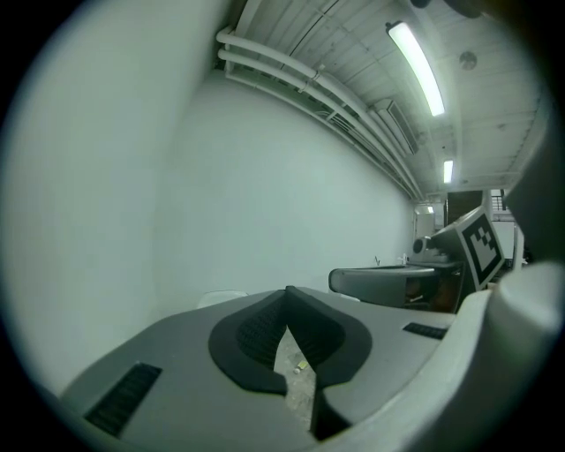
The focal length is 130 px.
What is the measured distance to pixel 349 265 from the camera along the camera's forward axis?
1.639m

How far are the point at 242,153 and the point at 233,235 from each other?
0.676 metres

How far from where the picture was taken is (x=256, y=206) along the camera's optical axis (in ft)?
3.499

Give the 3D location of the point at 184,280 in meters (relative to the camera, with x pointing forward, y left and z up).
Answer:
(0.823, 0.731, -0.408)

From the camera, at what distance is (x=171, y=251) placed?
784 millimetres

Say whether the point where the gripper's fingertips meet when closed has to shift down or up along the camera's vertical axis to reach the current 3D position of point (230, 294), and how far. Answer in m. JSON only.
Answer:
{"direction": "down", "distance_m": 0.366}

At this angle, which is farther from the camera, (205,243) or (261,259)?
(261,259)

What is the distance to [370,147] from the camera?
67.09 inches

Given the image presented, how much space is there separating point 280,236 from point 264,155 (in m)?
0.725

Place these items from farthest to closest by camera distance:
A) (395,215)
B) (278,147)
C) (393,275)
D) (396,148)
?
1. (395,215)
2. (396,148)
3. (278,147)
4. (393,275)

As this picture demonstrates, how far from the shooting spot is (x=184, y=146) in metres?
0.787

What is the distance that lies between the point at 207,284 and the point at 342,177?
5.981ft

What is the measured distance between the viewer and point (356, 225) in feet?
5.522

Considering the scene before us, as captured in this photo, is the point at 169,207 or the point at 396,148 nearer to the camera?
the point at 169,207

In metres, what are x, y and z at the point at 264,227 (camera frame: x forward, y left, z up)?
(1.100, 0.155, -0.013)

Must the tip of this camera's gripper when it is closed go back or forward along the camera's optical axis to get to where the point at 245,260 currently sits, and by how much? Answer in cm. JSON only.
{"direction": "forward", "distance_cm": 92.5}

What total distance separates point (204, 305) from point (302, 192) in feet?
3.895

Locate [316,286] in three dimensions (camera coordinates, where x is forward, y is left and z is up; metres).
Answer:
(1.376, -0.371, -0.674)

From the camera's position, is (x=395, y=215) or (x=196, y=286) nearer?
(x=196, y=286)

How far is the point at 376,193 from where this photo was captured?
1.975m

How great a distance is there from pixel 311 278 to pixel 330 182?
3.593 feet

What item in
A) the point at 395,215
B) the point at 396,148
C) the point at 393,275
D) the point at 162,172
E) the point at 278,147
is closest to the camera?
the point at 393,275

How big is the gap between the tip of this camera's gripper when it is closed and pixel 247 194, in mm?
1012

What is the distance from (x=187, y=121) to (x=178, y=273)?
1.196m

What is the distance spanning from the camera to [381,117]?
1.142 m

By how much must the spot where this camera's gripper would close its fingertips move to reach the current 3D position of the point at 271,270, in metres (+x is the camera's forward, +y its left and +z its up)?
(1.026, 0.109, -0.343)

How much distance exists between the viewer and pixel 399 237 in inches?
101.36
